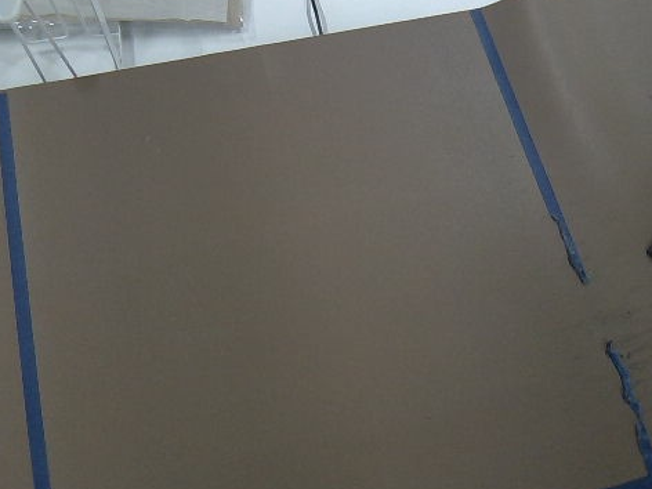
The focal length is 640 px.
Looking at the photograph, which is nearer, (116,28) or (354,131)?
(354,131)

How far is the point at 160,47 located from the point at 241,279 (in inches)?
11.96

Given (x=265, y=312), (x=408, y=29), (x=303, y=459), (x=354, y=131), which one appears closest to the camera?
(x=303, y=459)

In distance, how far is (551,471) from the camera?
0.44m

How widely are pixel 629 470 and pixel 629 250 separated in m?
0.16

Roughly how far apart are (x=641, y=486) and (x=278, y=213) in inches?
12.68

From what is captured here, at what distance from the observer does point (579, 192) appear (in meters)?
0.52

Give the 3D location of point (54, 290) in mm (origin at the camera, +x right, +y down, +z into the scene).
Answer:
(-194, 33, 458)

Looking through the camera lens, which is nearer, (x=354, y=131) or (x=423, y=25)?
(x=354, y=131)

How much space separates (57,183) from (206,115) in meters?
0.12

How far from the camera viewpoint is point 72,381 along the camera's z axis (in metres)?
0.44

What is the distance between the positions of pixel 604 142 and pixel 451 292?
188mm

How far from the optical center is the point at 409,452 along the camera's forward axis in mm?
441

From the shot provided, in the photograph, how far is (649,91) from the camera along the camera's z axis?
1.811ft

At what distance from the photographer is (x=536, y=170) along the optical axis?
1.703 feet

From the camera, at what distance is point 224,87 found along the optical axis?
0.52 meters

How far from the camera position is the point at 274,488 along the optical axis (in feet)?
1.40

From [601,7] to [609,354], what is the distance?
313mm

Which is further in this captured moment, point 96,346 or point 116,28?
point 116,28

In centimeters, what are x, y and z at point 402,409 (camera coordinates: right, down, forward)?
(5.4, 11.6, 45.0)

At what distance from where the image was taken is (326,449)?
0.44 metres

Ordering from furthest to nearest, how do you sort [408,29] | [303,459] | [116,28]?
[116,28] > [408,29] > [303,459]

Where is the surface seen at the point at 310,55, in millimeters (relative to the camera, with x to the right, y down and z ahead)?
(-13, -157, 537)
